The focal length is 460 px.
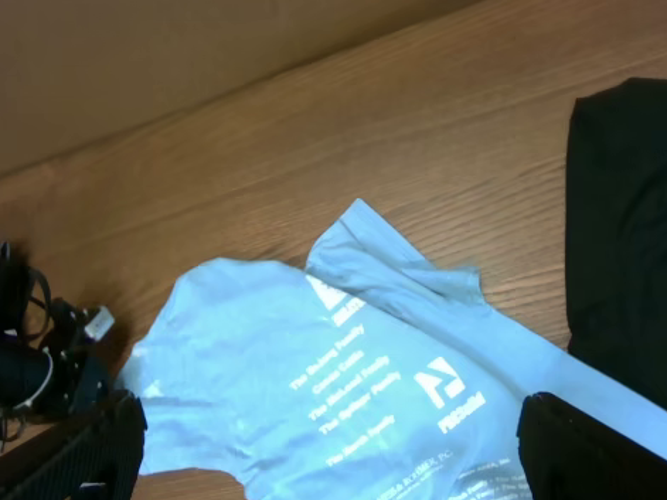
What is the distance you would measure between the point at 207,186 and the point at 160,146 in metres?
0.112

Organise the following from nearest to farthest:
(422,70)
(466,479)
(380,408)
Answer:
1. (466,479)
2. (380,408)
3. (422,70)

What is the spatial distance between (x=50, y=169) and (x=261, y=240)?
396 millimetres

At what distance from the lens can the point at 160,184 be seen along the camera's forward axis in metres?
0.656

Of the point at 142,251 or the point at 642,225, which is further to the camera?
the point at 142,251

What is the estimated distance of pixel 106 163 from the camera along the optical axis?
0.693m

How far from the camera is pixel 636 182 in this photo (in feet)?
1.624

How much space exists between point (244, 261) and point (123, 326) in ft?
0.611

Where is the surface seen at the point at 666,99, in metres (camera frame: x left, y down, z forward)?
(-0.376, -0.170, 0.515)

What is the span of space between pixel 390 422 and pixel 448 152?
1.056 feet

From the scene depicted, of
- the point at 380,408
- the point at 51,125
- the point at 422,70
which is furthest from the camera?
the point at 51,125

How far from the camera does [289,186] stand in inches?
23.75

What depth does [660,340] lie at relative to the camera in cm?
44.7

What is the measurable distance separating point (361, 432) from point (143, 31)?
20.37 inches

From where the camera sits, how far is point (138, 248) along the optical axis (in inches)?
24.90

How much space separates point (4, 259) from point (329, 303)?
461 millimetres

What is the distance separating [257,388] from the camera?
530 mm

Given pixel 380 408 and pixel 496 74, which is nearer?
pixel 380 408

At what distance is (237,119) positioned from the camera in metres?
0.657

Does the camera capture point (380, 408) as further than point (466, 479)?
Yes

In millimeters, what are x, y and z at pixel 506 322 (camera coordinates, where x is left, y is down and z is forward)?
(-183, 76, 488)

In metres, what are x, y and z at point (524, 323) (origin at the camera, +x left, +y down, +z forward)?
(-0.201, 0.077, 0.484)

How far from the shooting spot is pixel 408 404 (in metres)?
0.488
